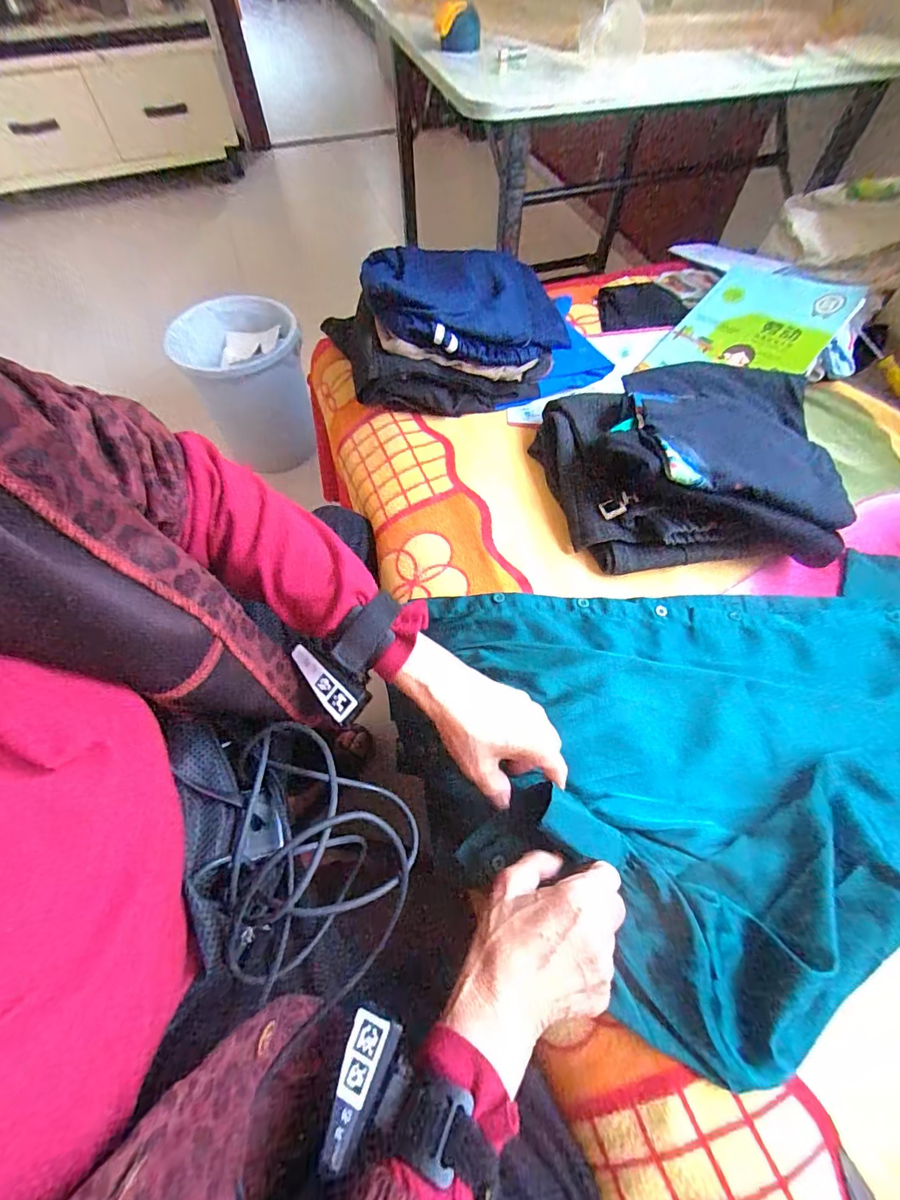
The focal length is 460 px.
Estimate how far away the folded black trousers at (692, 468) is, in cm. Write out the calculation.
Edges: (543, 472), (834, 462)
True size ≈ 33.6 cm
Apparent size = √((834 - 543)² + (472 - 462)²) = 291 px
Distance from the camera = focal length · true size / apparent size = 460 · 33.6 / 291 = 53.1 cm
